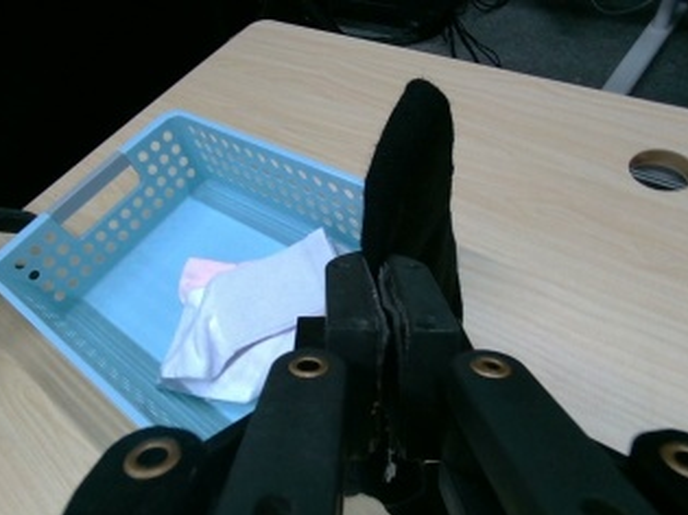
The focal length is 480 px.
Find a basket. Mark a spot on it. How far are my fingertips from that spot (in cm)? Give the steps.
Where the fingertips would meet: at (368, 289), depth ≈ 11.2 cm
Basket: at (202, 193), depth ≈ 47.7 cm
Ahead = object depth − fingertip depth = 47.7 − 11.2 = 36.5 cm
Right of the fingertips ≈ -13.9 cm
Down from the fingertips ≈ -7.5 cm
Total distance = √(ahead² + right² + down²) = √(36.5² + (-13.9)² + (-7.5)²) = 39.8 cm
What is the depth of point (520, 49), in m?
1.51
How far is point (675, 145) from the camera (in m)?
0.41
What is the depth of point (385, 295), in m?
0.10
